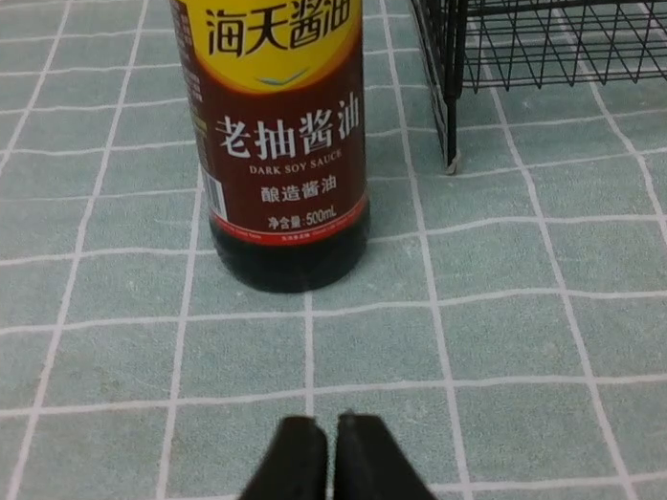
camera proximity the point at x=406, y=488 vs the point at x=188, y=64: The point at x=406, y=488.
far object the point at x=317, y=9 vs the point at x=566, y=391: The point at x=566, y=391.
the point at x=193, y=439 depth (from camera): 11.1 in.
